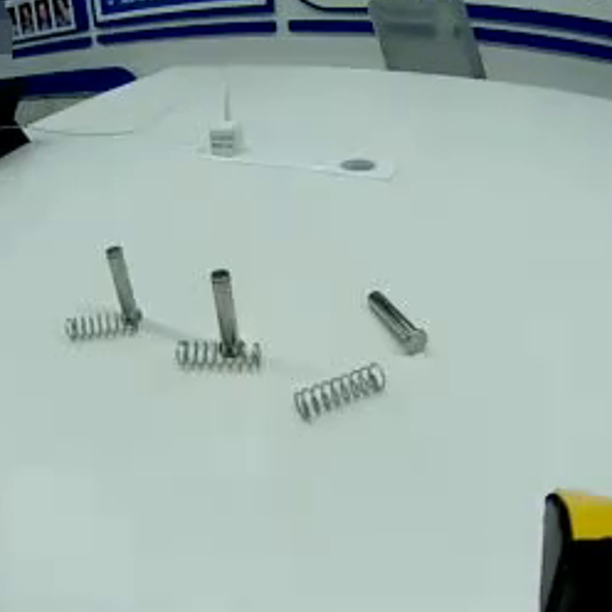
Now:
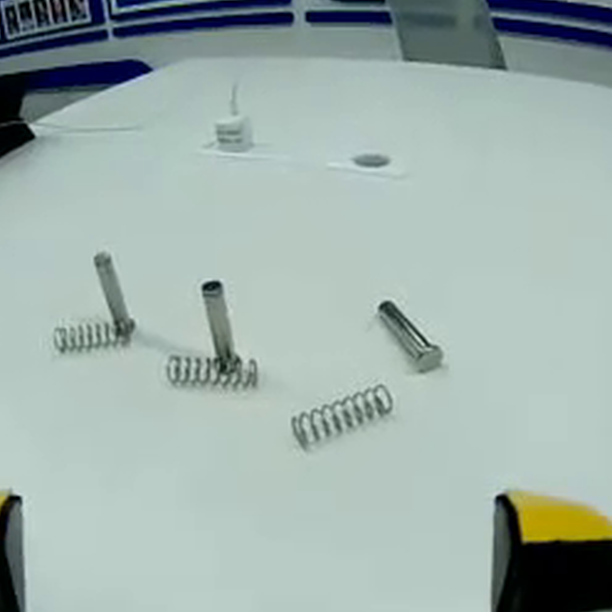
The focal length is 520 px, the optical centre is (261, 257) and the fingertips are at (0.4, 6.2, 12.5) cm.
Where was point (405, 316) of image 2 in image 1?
[393, 304]
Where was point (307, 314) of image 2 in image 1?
[303, 303]
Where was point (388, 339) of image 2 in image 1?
[377, 324]
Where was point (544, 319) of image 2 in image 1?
[523, 308]
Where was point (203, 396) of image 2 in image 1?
[209, 378]
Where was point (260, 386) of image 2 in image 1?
[263, 367]
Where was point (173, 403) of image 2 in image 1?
[180, 386]
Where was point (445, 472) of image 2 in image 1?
[438, 451]
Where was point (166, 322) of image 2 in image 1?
[172, 311]
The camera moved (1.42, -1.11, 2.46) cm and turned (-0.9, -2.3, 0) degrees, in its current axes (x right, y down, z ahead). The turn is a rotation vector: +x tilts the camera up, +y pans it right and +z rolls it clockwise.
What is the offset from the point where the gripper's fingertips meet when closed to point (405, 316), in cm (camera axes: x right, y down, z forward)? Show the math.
Match in image 1: (393, 304)
Lens distortion: small
Without the rotation = (393, 304) rotated by (0.9, 2.3, 0) degrees = (415, 296)
Disparity in y = 296 - 316 = -20 px
Pixels from centre = 296 - 257 = 39 px
Depth = (focal length * move down - pixels from centre * move ahead) / disparity = (520 * (-1.11) - 39 * 2.46) / (-20) = (-577.2 - 95.94) / (-20) = -673.14 / (-20) = 33.7 cm
Right of the camera ~ 9.6 cm
Down from the camera ~ 3.9 cm
From the fingertips = (right, down, depth) - fingertips = (9.6, 3.9, 33.7) - (0.4, 6.2, 12.5) = (9.2, -2.3, 21.2) cm
Is that point where the fingertips would close? no
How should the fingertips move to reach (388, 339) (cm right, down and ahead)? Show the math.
Match in image 1: (377, 324)
Lens distortion: small
Without the rotation = (377, 324) rotated by (0.9, 2.3, 0) degrees = (399, 316)
Disparity in y = 316 - 339 = -23 px
Pixels from centre = 316 - 257 = 59 px
Depth = (focal length * move down - pixels from centre * move ahead) / disparity = (520 * (-1.11) - 59 * 2.46) / (-23) = (-577.2 - 145.14) / (-23) = -722.34 / (-23) = 31.4 cm
Right of the camera ~ 7.9 cm
Down from the camera ~ 5.1 cm
From the fingertips = (right, down, depth) - fingertips = (7.9, 5.1, 31.4) - (0.4, 6.2, 12.5) = (7.5, -1.1, 18.9) cm
Is that point where the fingertips would close? no
